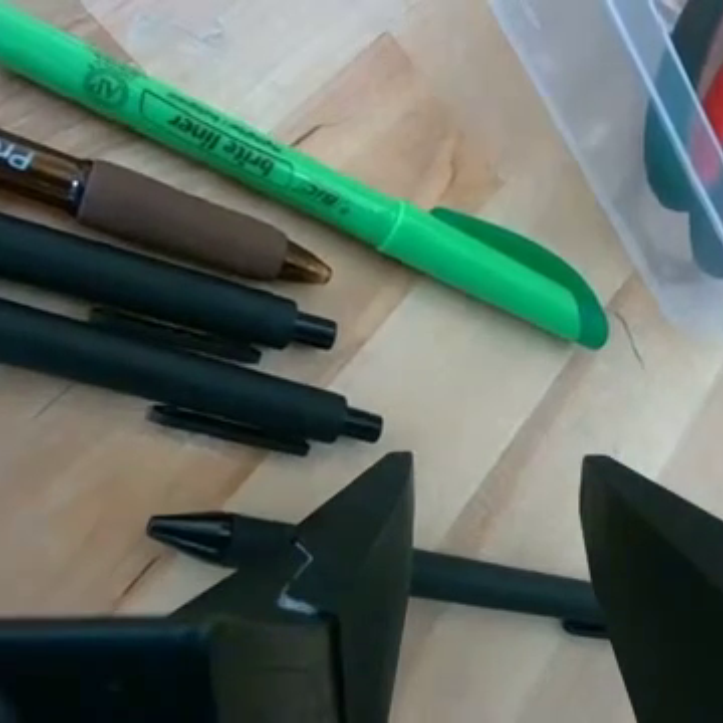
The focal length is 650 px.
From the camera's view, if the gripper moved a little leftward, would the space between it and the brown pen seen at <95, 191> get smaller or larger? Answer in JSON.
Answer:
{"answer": "smaller"}
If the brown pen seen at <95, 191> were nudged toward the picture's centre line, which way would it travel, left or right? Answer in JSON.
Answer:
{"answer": "right"}
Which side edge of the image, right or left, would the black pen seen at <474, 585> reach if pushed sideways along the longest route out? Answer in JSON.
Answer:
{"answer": "left"}
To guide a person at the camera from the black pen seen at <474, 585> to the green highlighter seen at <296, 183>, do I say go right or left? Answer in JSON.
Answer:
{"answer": "left"}
